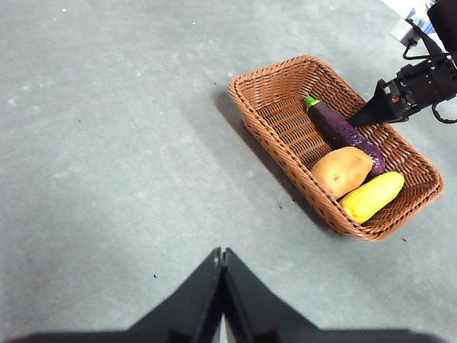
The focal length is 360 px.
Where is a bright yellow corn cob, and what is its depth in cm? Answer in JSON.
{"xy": [372, 196], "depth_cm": 46.0}
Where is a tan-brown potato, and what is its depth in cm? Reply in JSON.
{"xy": [342, 171], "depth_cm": 47.1}
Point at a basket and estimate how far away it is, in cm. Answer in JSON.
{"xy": [276, 114], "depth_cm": 58.1}
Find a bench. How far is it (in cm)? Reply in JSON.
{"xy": [97, 154], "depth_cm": 47.2}
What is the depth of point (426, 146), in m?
0.64
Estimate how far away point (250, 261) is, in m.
0.44
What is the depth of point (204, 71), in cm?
61.6
